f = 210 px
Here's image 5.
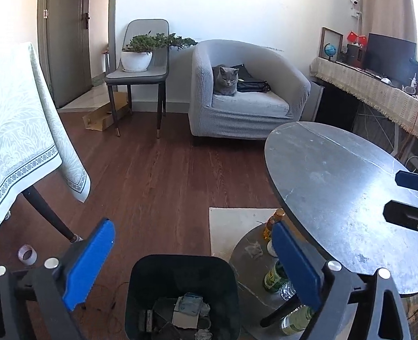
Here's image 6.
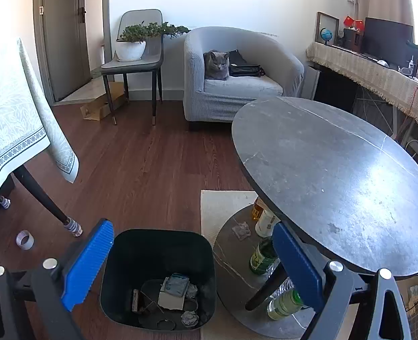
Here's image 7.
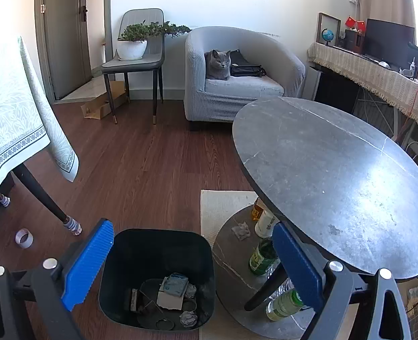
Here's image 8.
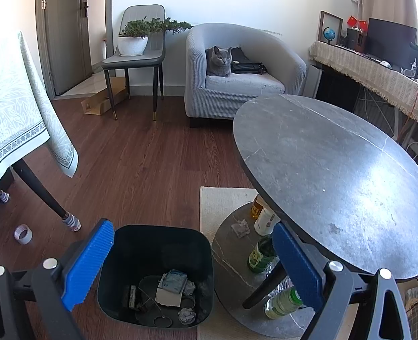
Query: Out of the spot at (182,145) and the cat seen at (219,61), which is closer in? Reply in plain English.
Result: I'd say the cat seen at (219,61).
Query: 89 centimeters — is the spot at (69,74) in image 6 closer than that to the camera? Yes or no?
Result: no
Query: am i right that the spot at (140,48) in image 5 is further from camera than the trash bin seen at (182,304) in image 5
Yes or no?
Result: yes
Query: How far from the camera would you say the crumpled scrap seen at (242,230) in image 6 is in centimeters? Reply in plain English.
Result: The depth is 63 centimeters.
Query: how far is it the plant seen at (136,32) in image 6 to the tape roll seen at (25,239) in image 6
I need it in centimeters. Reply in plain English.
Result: Roughly 128 centimeters.
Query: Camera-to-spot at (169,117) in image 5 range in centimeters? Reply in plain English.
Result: It's 168 centimeters away.
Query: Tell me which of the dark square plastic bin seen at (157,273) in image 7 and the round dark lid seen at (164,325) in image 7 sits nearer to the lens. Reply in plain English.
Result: That's the round dark lid.
